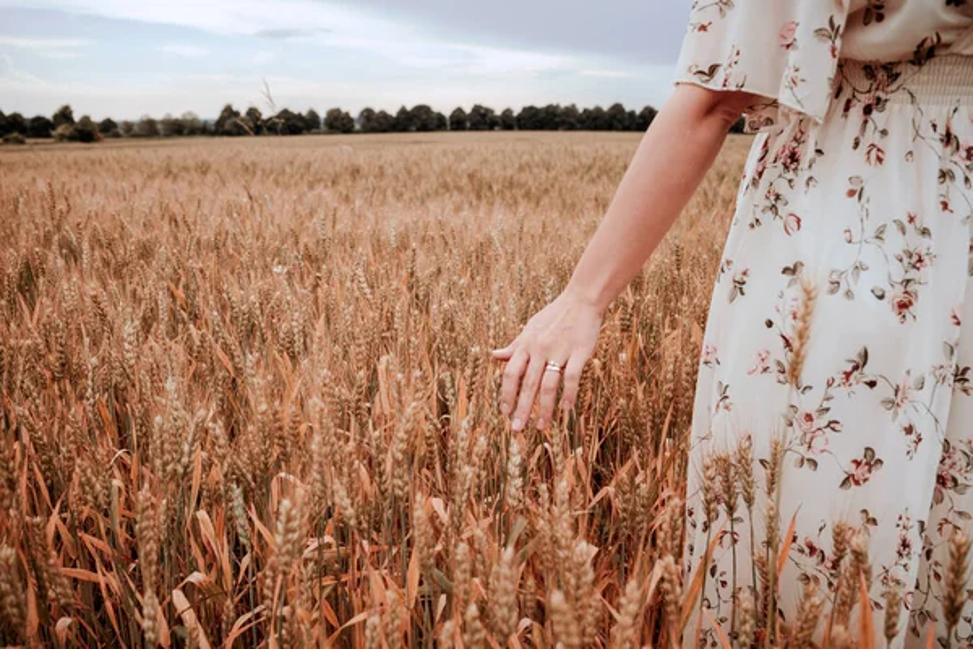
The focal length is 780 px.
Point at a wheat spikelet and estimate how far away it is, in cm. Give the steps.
Position in the image: (955, 580)
Endpoints: (951, 636), (960, 531)
Size in the image = √((960 − 951)² + (636 − 531)²) = 105 px
True size ≈ 9.0 cm
Distance = focal length × true size ÷ size in the image = 780 × 9.0 ÷ 105 = 66.9 cm
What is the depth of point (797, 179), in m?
0.971
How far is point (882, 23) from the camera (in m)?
0.871
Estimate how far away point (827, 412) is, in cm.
92.6
